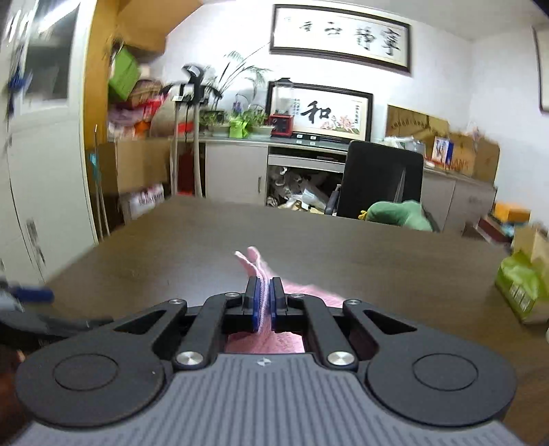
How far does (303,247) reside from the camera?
46.5 cm

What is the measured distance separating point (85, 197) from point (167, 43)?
1.784 meters

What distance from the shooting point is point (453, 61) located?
4.692 feet

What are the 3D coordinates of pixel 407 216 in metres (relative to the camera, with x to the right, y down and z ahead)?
(0.683, -0.042, 1.122)

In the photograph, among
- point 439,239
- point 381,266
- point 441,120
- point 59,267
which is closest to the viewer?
point 381,266

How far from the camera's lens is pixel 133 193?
1512 mm

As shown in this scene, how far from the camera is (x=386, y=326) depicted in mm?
74

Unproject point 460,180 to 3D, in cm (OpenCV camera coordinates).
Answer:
(126.3, -29.8, 131.3)

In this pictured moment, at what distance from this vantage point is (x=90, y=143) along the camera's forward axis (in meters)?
1.335

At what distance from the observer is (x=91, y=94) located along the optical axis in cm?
123.3

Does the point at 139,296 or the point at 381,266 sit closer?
the point at 139,296

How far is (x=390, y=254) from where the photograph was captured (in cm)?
45.8

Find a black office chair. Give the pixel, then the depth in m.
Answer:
(379, 178), 1.283 m

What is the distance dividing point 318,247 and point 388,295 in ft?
0.537

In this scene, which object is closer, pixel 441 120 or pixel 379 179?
pixel 379 179

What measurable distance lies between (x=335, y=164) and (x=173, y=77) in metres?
1.674

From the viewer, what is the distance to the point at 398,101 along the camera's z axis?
171.7cm

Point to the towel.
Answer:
(256, 262)

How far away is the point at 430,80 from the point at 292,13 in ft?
4.215
